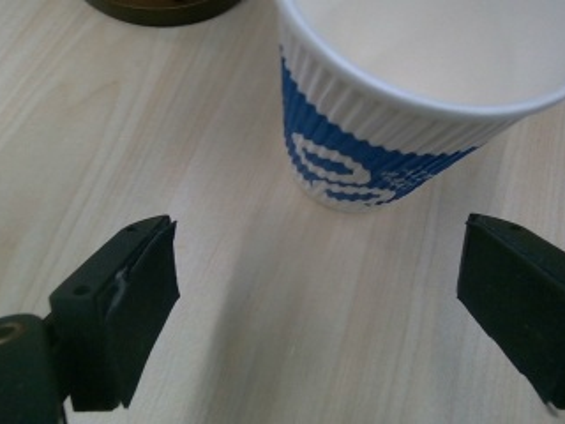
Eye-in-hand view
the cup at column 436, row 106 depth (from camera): 7.6 cm
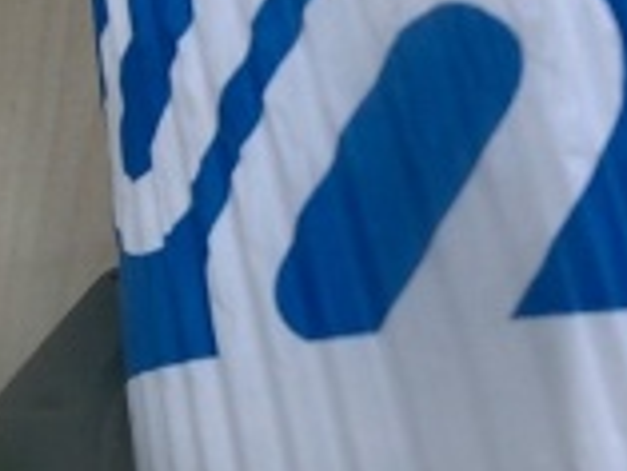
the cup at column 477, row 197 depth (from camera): 5.5 cm
